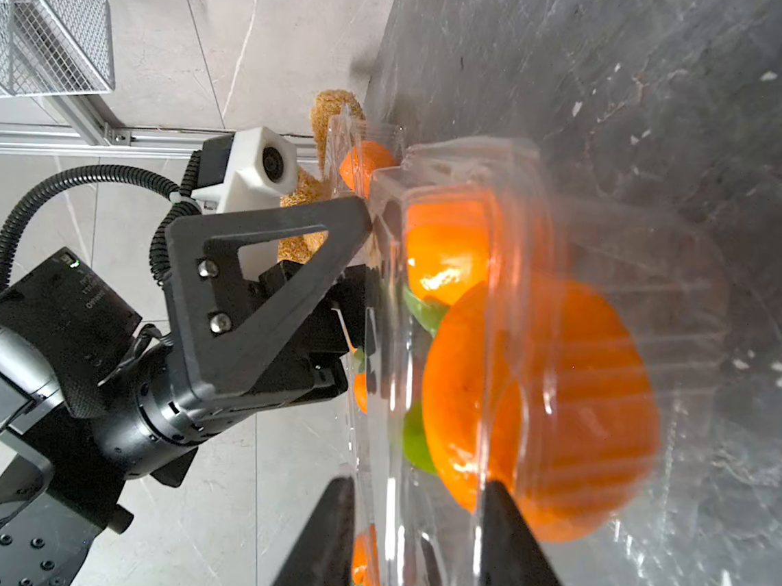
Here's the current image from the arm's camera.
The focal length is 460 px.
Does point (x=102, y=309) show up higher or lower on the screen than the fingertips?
In the picture, point (x=102, y=309) appears higher than the fingertips.

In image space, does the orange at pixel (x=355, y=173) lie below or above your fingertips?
In the frame, the orange at pixel (x=355, y=173) is above the fingertips.

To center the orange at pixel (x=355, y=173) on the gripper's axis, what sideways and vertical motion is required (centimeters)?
It's 6.0 cm to the left and 4.5 cm down in the gripper's frame.

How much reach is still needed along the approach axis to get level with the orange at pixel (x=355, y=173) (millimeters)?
Roughly 323 mm ahead of the tips.

